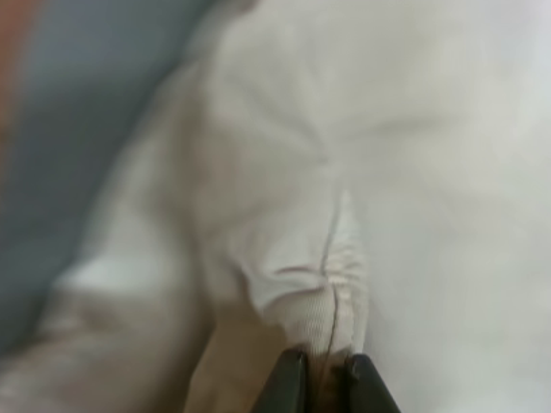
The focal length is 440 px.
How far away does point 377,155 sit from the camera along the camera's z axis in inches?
6.74

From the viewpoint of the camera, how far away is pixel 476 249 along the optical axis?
167 millimetres

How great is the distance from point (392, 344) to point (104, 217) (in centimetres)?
11.7

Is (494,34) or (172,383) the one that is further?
(494,34)

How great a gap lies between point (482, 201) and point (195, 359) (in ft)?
0.411

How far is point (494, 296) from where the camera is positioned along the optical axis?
16.6cm

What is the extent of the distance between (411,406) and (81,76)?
180 mm

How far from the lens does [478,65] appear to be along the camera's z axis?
0.178m

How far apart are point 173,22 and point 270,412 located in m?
0.162

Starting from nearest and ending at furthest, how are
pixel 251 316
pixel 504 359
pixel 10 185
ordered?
pixel 251 316
pixel 504 359
pixel 10 185

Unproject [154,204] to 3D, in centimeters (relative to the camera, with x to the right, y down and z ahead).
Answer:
(-4.4, -0.1, 16.8)

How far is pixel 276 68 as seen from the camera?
6.85 inches

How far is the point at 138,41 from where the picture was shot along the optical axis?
0.604 feet

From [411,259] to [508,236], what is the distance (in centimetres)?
4.4

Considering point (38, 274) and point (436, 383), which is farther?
point (38, 274)

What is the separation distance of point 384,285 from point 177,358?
0.078 m

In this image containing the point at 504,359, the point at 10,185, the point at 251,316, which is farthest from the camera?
the point at 10,185

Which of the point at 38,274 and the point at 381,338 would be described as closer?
the point at 381,338

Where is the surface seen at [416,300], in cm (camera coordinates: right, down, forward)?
(5.4, 3.6, 16.1)

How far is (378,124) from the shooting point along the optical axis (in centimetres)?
17.3

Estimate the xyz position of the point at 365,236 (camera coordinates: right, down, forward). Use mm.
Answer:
(34, 12, 164)

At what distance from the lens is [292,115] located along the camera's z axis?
0.558 feet

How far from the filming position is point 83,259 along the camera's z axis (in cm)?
17.0
